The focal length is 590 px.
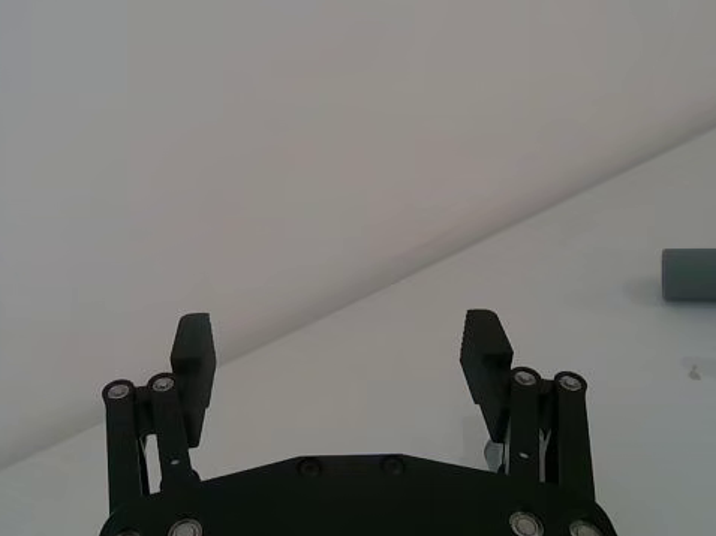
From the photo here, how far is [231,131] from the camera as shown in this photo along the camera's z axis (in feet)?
1.032

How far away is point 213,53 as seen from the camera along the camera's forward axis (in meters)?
0.292

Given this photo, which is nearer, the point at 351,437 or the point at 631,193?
the point at 351,437

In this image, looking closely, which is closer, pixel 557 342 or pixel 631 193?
pixel 557 342

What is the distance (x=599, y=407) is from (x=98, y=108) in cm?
28.1

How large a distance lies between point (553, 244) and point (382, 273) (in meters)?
0.121

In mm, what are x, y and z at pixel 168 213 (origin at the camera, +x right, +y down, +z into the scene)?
(-103, -30, 313)

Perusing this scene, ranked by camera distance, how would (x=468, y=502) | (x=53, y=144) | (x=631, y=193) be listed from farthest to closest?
(x=631, y=193) > (x=53, y=144) > (x=468, y=502)

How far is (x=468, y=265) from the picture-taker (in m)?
0.411

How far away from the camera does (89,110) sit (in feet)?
0.889

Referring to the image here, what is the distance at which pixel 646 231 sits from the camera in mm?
430

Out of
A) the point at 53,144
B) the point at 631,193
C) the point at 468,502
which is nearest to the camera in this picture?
the point at 468,502

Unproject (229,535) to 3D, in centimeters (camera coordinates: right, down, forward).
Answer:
(-2.2, 4.6, 10.0)

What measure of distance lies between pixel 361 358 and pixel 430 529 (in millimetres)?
232

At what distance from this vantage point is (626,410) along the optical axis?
0.289 meters

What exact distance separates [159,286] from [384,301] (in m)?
0.140

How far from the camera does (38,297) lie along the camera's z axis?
295 mm

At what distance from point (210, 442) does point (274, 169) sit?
15.5cm

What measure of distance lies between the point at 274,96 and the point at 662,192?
0.327 m

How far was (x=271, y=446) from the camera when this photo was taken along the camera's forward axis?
285mm

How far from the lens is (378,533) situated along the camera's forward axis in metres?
0.101

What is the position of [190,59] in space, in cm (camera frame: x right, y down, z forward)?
(-8.3, -10.4, 28.7)
